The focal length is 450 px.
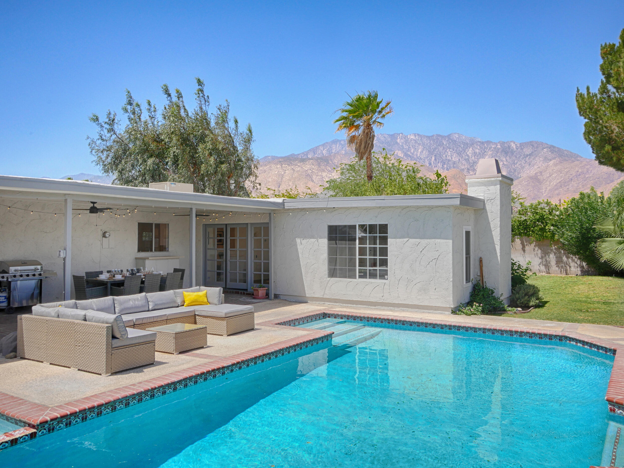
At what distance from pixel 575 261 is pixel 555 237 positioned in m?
1.11

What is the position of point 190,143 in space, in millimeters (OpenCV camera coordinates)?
(-7525, -5607, 27734)

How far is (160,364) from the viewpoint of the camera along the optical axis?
20.4ft

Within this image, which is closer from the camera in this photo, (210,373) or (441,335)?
(210,373)

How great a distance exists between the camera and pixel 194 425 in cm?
478

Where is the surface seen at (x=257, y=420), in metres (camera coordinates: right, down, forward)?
(-0.60, 2.06, 4.95)

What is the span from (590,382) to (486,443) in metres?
2.91

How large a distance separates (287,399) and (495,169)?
8563 mm

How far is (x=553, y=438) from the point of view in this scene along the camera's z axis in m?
4.60

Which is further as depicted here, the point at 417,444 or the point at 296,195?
the point at 296,195

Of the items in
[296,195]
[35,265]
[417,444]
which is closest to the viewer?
[417,444]

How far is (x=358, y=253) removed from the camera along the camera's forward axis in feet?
37.6

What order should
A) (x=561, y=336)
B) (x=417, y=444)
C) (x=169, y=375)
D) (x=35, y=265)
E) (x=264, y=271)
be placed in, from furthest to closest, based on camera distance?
(x=264, y=271) > (x=35, y=265) > (x=561, y=336) > (x=169, y=375) > (x=417, y=444)

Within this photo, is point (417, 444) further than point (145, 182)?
No

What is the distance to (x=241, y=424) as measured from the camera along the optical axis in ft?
15.9

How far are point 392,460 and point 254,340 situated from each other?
3.91 metres

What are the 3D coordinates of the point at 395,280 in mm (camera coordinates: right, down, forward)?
(2042, 1126, 10961)

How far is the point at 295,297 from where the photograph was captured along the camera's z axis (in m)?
12.5

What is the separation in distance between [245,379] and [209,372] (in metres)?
0.61

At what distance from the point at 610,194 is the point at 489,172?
7.64 metres

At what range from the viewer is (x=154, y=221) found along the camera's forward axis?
44.5 feet

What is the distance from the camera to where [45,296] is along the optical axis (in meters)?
11.0

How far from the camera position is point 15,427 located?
4.24 metres
